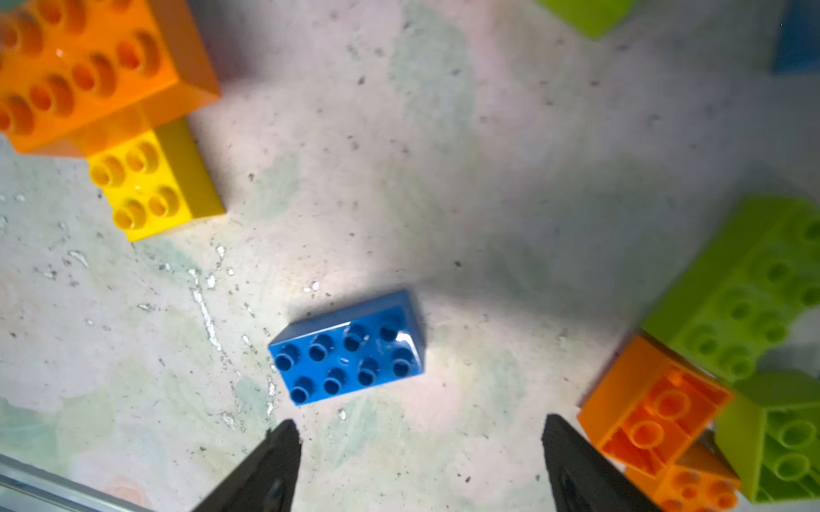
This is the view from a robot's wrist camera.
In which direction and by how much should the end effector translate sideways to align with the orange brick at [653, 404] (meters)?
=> From here, 0.097 meters to the right.
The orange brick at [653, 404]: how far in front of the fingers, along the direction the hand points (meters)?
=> Approx. 0.019 meters.
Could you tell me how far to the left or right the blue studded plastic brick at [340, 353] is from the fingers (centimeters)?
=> Should be 3.3 centimeters to the left.
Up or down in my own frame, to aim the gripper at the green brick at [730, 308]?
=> Shift up.
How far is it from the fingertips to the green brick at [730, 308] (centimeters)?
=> I'd put it at 12.3 centimeters.
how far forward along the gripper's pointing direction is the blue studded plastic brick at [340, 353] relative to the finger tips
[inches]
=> 1.3 inches ahead.
